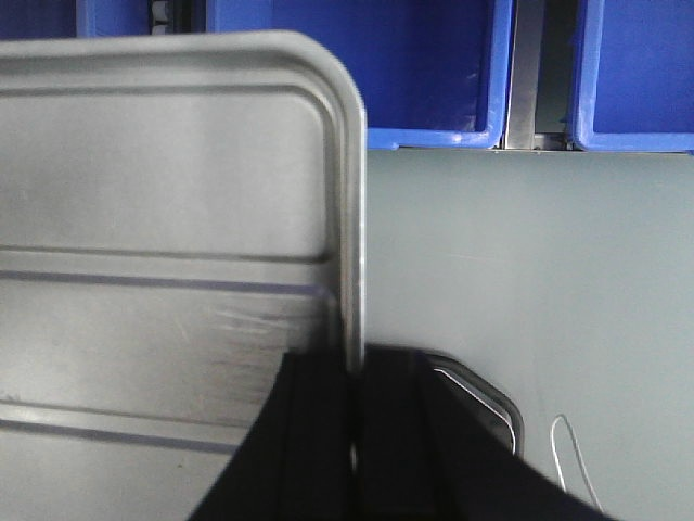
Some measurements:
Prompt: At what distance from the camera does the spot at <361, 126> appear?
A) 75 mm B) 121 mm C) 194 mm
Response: B

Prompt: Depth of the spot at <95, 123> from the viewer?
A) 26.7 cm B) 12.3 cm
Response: B

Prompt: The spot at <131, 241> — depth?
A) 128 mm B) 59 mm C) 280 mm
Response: A

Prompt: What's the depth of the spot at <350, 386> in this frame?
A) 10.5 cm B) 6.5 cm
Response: A

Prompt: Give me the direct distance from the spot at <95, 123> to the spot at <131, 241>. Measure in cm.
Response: 2.8 cm.

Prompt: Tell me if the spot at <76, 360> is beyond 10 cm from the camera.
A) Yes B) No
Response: A

